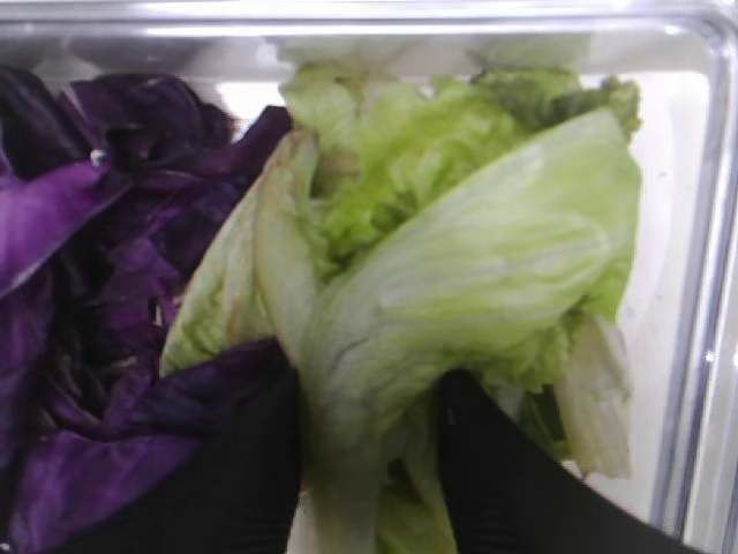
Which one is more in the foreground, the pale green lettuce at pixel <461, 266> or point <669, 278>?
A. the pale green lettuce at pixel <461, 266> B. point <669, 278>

A.

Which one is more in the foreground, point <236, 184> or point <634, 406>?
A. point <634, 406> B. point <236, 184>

B.

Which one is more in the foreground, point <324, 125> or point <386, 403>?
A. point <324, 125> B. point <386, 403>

B.

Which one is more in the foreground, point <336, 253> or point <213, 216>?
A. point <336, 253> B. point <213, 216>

A.

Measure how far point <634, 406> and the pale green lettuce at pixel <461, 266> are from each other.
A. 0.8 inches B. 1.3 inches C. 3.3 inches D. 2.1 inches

C.

